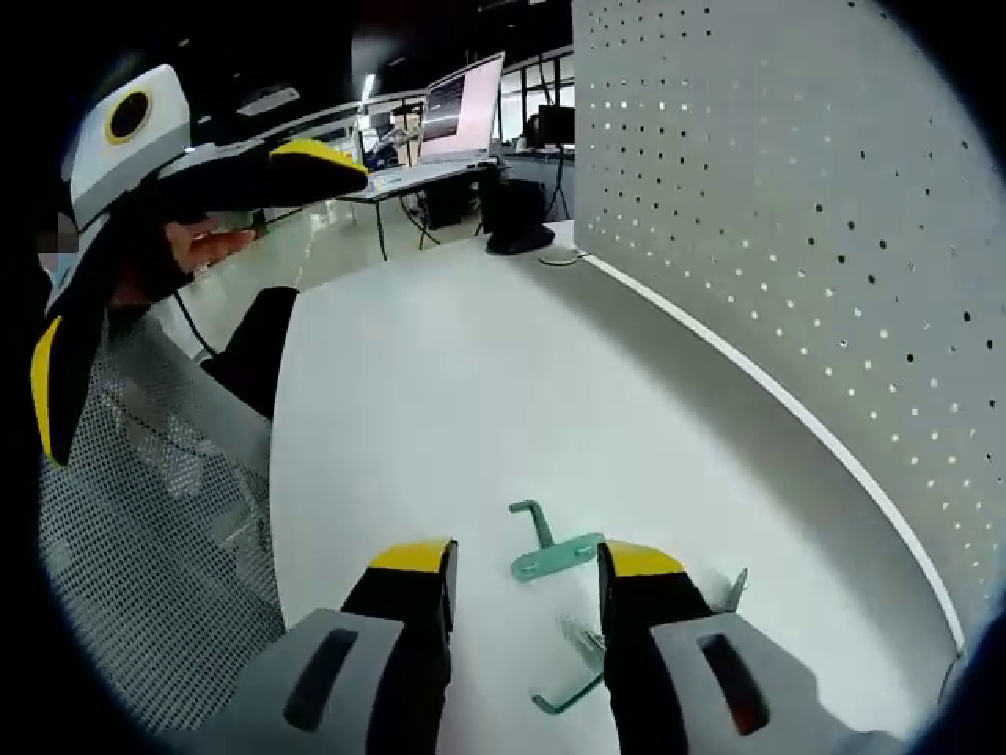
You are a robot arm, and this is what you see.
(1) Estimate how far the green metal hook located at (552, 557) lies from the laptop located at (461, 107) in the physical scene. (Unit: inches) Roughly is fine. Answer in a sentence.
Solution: In the real scene, the laptop located at (461, 107) and the green metal hook located at (552, 557) are separated by 31 inches, point to point.
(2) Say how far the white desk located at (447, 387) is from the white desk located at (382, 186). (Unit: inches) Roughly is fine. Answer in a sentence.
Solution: distance from the white desk located at (447, 387) to the white desk located at (382, 186) is roughly 19 inches
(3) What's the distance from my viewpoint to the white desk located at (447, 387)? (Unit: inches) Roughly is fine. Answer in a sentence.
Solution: The distance between the lens and the white desk located at (447, 387) is 9 inches.
